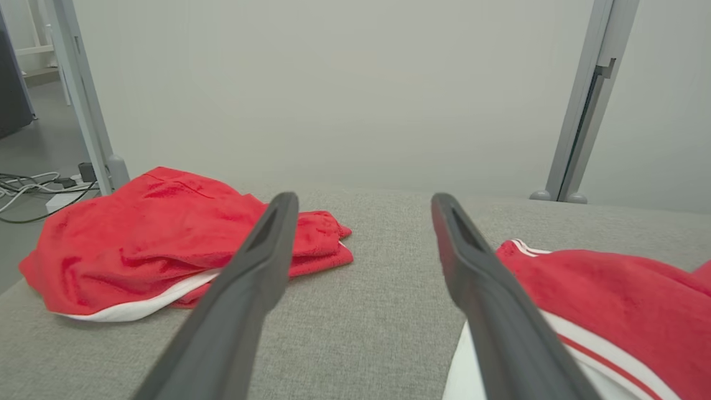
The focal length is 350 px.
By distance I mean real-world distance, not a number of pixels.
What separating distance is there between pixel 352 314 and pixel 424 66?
0.499 m

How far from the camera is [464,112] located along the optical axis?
639 millimetres

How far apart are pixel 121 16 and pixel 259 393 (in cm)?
76.8

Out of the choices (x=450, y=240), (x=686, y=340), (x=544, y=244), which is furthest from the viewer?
(x=544, y=244)

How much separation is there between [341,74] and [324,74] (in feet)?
0.104

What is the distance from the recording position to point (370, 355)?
0.734 ft

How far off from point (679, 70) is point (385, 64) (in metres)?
0.502

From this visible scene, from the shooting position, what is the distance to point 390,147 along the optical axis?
0.699m

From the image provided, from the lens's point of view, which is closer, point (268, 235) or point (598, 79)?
point (268, 235)

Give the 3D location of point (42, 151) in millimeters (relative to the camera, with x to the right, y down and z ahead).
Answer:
(-1274, -199, 1444)

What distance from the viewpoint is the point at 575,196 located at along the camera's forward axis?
0.676 m

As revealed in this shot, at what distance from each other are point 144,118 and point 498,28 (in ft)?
2.428

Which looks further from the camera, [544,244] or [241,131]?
[241,131]

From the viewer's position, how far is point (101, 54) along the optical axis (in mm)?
717

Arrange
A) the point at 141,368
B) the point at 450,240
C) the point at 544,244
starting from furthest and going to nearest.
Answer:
the point at 544,244
the point at 141,368
the point at 450,240

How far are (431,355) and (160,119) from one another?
0.769 meters

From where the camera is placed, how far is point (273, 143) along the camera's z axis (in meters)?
0.745

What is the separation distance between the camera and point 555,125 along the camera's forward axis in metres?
0.619

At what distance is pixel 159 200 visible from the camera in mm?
340

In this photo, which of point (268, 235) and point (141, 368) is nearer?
point (268, 235)

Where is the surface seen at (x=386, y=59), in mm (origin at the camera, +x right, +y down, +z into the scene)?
(56, -253, 620)

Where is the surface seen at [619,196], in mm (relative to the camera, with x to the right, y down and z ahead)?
(524, -6, 660)

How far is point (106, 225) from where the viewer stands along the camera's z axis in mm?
327
